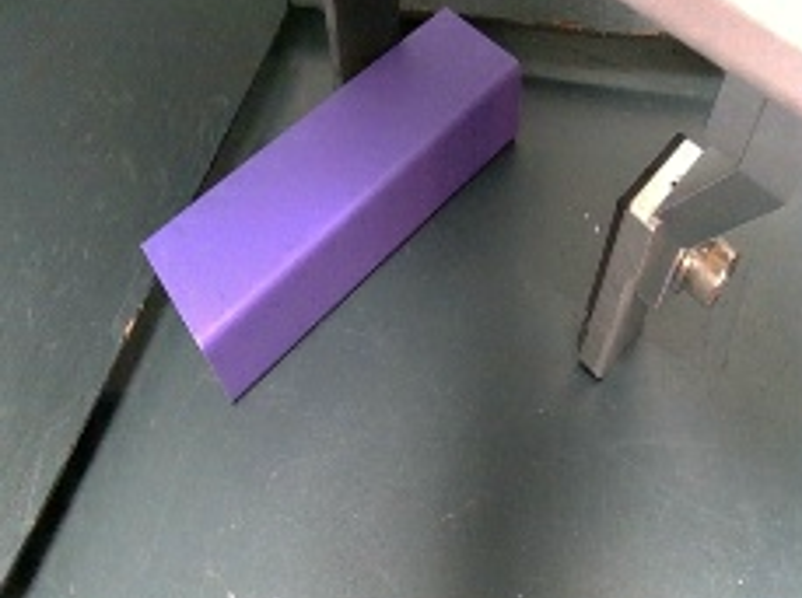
From the lens, the block seen at <278, 243> is about 12.8 cm away.
